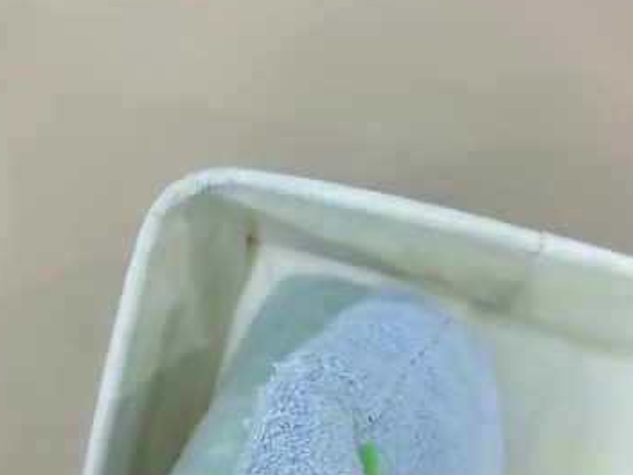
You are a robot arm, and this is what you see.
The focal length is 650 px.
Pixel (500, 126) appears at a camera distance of 14.2 inches.
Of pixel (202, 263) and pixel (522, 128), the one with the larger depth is pixel (522, 128).
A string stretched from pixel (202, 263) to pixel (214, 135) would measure 4.6 inches.
